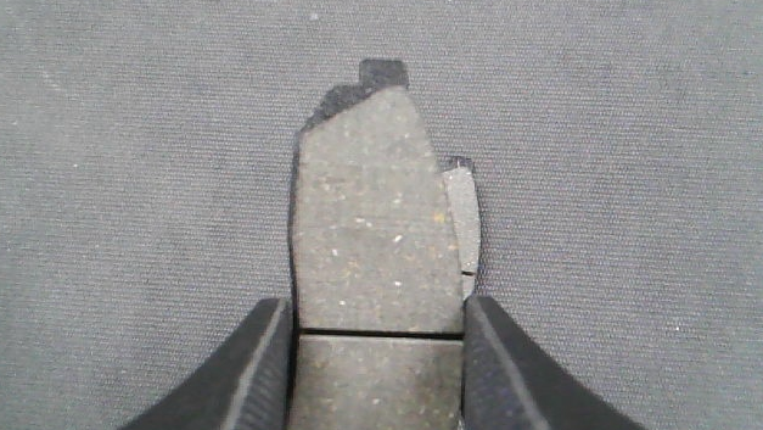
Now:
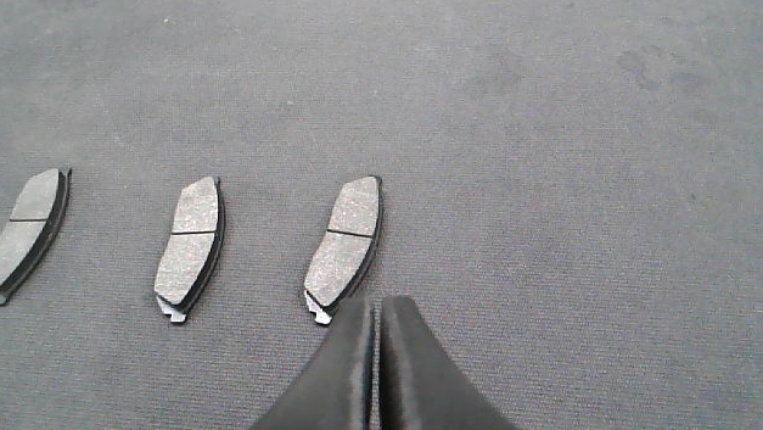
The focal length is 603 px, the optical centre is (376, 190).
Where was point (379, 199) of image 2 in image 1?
[478, 205]
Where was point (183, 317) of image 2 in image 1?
hidden
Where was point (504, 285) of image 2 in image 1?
[672, 349]
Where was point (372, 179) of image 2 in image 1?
[466, 171]
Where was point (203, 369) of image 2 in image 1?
out of view
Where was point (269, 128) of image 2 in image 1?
[288, 64]
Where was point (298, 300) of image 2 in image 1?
hidden
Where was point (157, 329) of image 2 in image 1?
hidden
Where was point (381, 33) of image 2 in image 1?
out of view
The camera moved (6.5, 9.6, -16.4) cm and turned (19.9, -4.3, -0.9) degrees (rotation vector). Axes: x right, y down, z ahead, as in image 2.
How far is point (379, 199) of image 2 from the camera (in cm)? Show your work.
In image 1: (478, 205)
Lens distortion: small
With the camera's turn undone = (478, 205) rotated by (-19.9, 4.3, 0.9) degrees = (533, 430)
Shift in y = 430 − 199 = 231 px
Pixels from centre = 430 − 190 = 240 px
Depth = (focal length × move down − pixels from centre × move ahead) / shift = (603 × 9.6 − 240 × (-16.4)) / 231 = (5788.8 − (-3936)) / 231 = 9724.8 / 231 = 42.1 cm
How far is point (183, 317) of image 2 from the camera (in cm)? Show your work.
In image 1: hidden, so can't triangulate
Depth ≈ 39.2 cm
